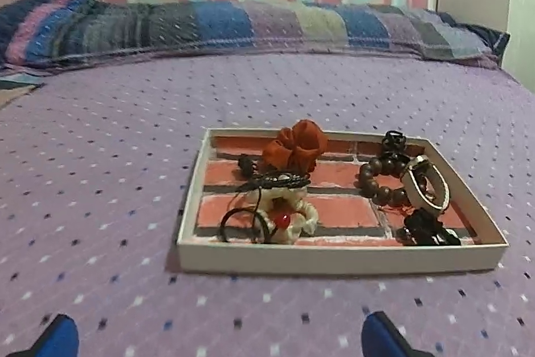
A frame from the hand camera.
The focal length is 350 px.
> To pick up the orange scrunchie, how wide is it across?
about 2.7 inches
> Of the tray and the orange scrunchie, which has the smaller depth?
the tray
